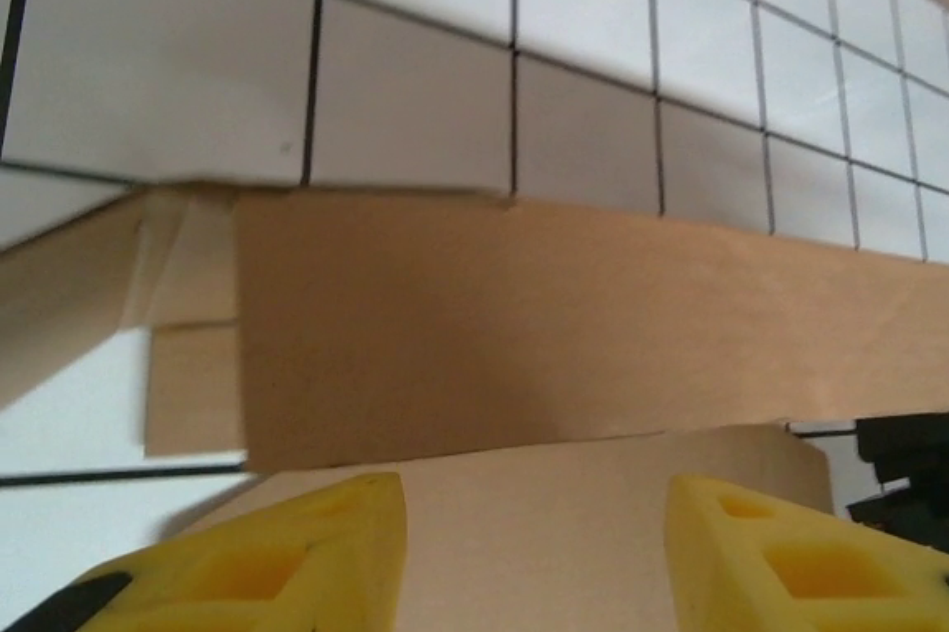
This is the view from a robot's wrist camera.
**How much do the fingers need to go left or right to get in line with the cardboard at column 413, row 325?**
From here, 0.8 inches left.

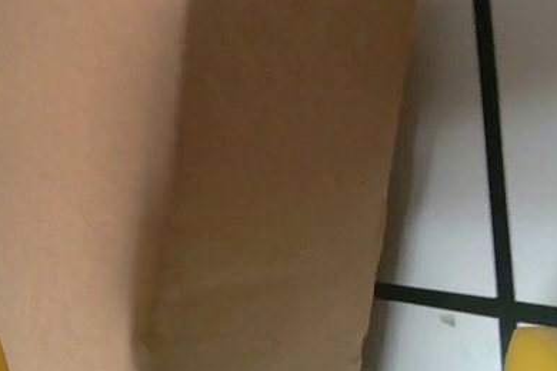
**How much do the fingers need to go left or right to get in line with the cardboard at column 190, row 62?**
From here, 0.4 inches left.

